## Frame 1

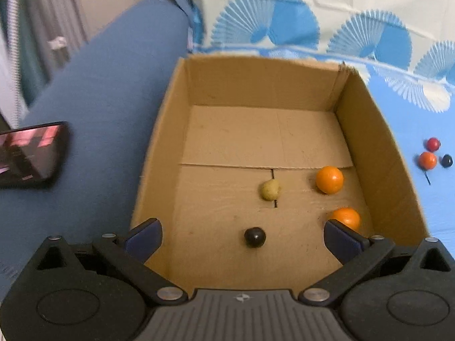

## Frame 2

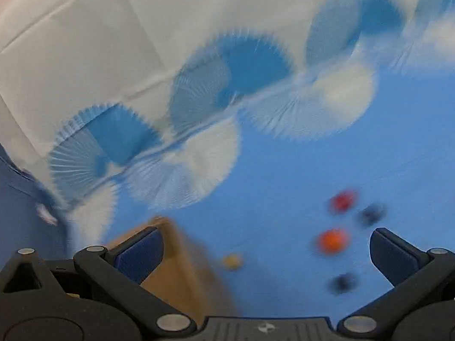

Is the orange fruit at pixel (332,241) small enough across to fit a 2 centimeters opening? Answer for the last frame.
no
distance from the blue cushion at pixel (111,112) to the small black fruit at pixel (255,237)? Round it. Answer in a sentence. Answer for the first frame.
The distance from the blue cushion at pixel (111,112) to the small black fruit at pixel (255,237) is 23 centimeters.
